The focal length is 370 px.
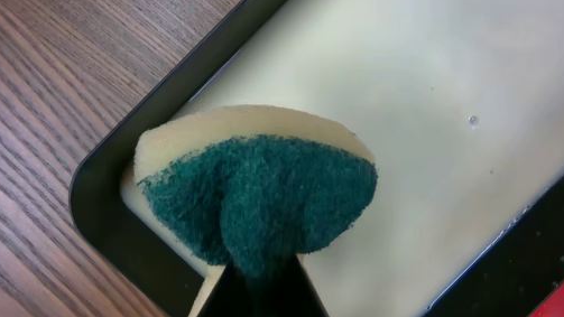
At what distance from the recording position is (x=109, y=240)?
15.8 cm

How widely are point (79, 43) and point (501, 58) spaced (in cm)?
22.0

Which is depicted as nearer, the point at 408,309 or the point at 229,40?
the point at 229,40

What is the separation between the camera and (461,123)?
0.645 feet

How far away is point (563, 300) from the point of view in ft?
0.698

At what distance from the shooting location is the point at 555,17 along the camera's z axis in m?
0.195

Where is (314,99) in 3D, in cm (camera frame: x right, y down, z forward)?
(1.7, -3.1, 18.8)

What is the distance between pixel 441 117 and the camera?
0.195 m

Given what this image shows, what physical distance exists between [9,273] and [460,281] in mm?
240

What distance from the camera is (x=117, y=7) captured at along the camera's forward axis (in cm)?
17.7

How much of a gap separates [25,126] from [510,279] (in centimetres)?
25.5

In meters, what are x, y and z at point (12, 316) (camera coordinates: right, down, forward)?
(-0.142, 0.084, 0.188)

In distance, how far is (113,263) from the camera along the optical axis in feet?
0.496

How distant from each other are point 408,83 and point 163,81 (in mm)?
124

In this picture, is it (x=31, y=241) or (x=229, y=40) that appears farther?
(x=31, y=241)

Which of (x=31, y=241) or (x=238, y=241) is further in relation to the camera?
(x=31, y=241)

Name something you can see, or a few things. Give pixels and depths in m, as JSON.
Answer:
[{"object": "sponge", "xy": [260, 194], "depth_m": 0.080}]

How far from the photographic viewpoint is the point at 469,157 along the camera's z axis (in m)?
0.199
